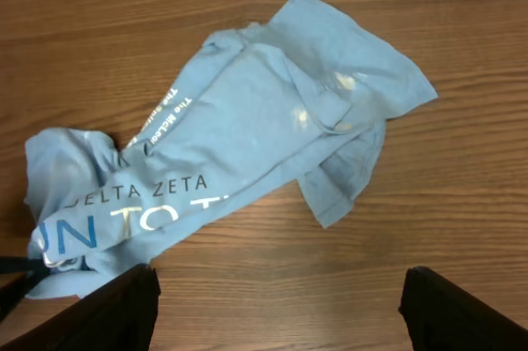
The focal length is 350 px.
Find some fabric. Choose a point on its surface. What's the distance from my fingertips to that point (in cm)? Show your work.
Where the fingertips would meet: at (278, 284), depth ~ 9.5 cm
Fabric: at (288, 90), depth ~ 34.6 cm
Ahead = object depth - fingertip depth = 34.6 - 9.5 = 25.1 cm
Right of the fingertips ~ 0.9 cm
Down from the fingertips ~ -10.1 cm
Straight-line distance = sqrt(ahead**2 + right**2 + down**2) = sqrt(25.1**2 + 0.9**2 + (-10.1)**2) = 27.1 cm
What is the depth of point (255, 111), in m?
0.356
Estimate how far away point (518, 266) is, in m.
0.362
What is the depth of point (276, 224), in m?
0.388
